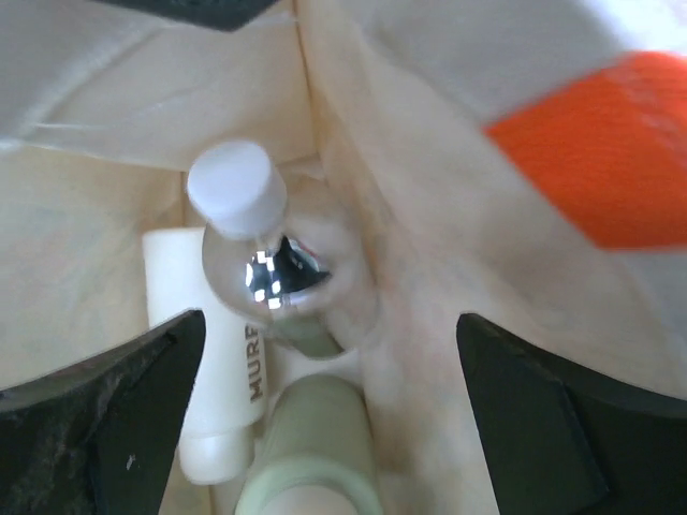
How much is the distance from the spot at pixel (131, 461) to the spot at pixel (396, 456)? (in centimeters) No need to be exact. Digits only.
20
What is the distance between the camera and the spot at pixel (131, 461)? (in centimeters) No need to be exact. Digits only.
10
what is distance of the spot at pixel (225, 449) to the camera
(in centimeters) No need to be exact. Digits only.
25
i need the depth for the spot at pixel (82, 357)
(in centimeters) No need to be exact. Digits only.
31
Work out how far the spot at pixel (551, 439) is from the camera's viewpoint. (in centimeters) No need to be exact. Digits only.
9
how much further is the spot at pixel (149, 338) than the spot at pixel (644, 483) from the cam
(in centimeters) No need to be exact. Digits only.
5
